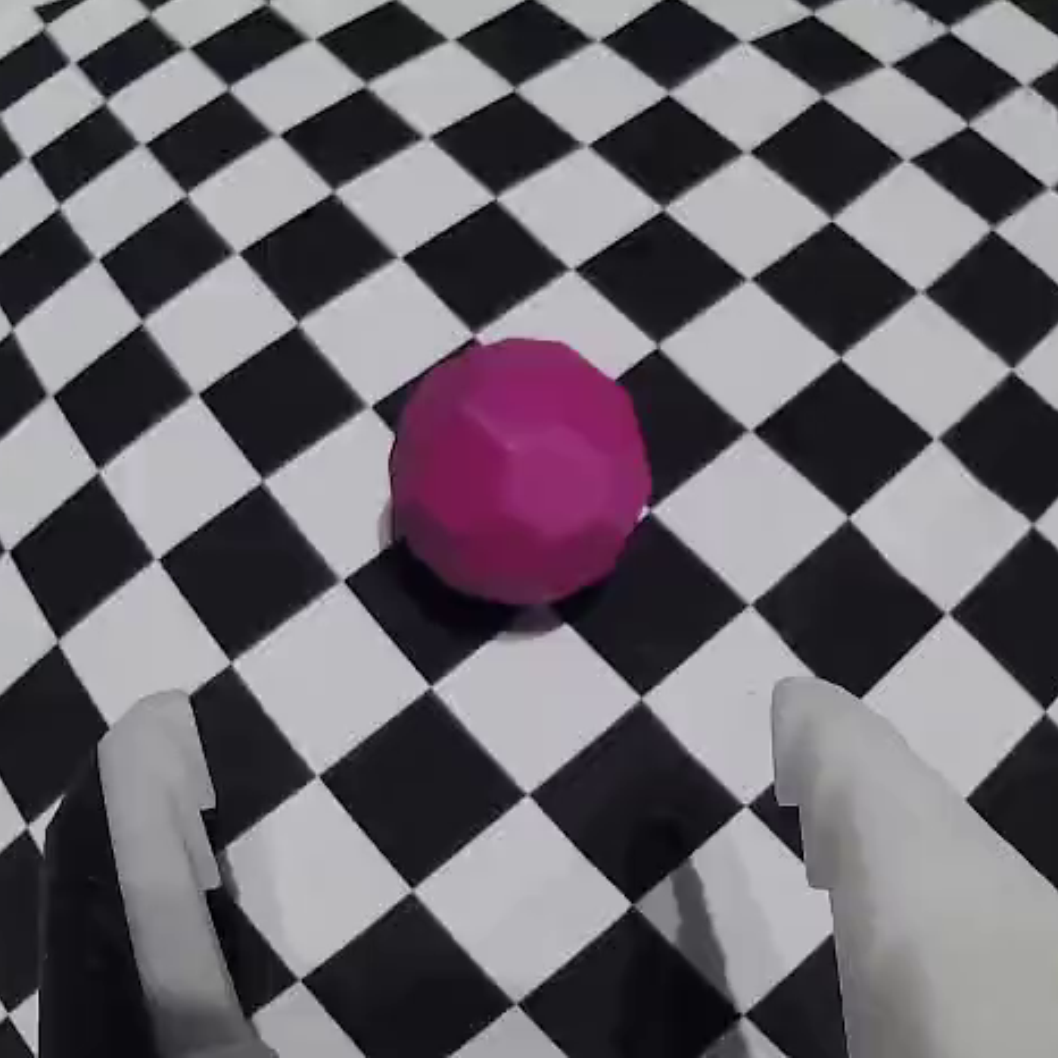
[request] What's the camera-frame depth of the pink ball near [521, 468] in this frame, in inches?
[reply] 5.7
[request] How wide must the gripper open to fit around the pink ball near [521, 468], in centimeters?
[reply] 3.2
